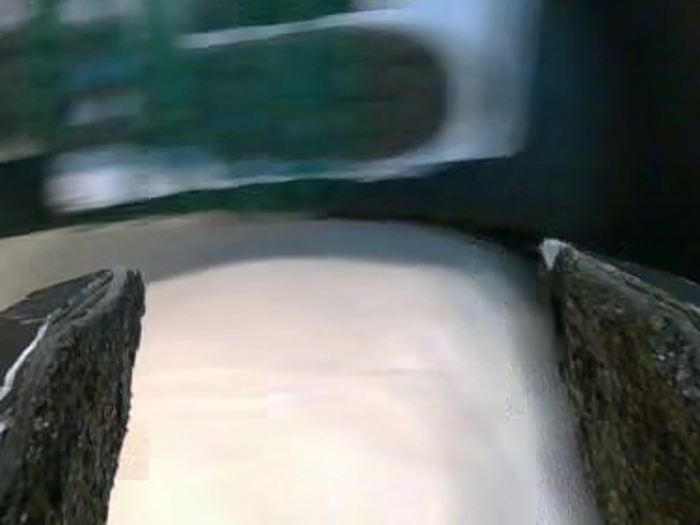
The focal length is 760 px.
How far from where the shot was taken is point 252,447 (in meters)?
0.327

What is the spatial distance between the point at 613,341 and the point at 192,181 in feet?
1.059

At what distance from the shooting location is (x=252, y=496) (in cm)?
30.9

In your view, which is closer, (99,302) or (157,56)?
(99,302)

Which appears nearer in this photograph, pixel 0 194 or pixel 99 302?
pixel 99 302

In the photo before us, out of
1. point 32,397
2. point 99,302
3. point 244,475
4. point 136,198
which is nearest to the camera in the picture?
point 32,397

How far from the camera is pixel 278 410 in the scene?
13.54 inches

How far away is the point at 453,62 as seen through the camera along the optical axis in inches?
15.68

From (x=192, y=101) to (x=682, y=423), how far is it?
32.6 cm

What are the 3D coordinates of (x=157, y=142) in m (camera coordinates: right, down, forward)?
(-0.097, -0.060, 0.373)

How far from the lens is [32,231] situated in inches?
16.02

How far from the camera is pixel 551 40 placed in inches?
16.70

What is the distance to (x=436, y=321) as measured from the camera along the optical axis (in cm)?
42.3

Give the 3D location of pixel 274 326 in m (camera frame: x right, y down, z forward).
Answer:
(-0.039, 0.033, 0.392)

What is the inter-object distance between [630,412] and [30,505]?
0.063m

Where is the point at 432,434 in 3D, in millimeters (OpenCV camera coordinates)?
(36, 77, 352)

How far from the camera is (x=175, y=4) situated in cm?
35.6

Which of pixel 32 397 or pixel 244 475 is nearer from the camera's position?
pixel 32 397

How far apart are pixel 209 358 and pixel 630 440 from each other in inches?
11.78

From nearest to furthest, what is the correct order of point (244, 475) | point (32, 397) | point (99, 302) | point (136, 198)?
point (32, 397) → point (99, 302) → point (244, 475) → point (136, 198)

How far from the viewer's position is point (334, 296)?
16.54 inches

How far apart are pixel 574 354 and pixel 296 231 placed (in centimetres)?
38.3

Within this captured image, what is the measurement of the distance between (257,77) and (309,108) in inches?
1.21
